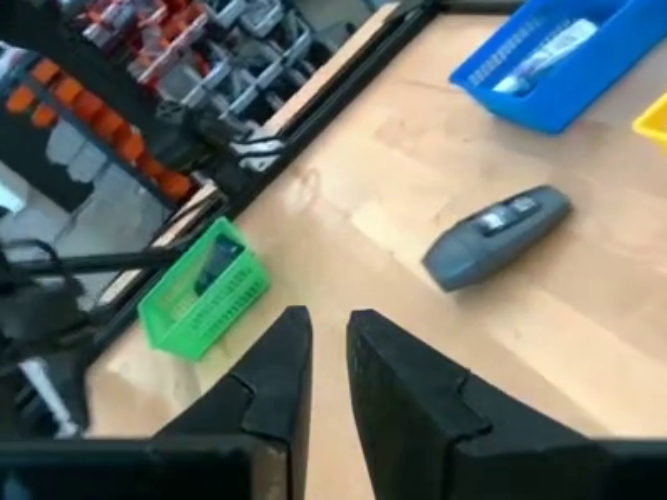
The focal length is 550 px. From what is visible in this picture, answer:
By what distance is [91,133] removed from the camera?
97.84 inches

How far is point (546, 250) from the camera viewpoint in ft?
1.33

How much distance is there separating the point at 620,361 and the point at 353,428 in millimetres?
182

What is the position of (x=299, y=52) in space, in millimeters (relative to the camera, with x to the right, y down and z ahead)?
(-150, -855, 2326)

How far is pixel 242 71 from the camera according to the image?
2249 mm

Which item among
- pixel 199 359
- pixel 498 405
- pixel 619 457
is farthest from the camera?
pixel 199 359

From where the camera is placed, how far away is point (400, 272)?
48.4 centimetres

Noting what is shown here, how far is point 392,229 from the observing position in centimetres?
53.2

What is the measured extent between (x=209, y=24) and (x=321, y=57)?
520 millimetres

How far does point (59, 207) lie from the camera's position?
4.29 m

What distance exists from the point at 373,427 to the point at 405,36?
29.66 inches

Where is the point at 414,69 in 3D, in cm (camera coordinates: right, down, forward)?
(10.1, -23.1, 70.4)

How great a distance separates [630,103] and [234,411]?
472 millimetres

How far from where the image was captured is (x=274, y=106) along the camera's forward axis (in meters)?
2.36

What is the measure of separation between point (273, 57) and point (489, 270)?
6.910 ft

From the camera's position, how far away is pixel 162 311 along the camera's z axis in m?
0.64

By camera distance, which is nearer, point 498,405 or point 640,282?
point 498,405

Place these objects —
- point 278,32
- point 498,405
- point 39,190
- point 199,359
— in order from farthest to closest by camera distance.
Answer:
1. point 39,190
2. point 278,32
3. point 199,359
4. point 498,405

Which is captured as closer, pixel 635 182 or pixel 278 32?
pixel 635 182

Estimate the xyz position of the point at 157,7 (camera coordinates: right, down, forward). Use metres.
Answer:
(-0.721, -0.991, 2.117)

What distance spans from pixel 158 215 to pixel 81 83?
7.903 ft

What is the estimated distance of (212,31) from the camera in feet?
7.09

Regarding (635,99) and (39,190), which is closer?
(635,99)
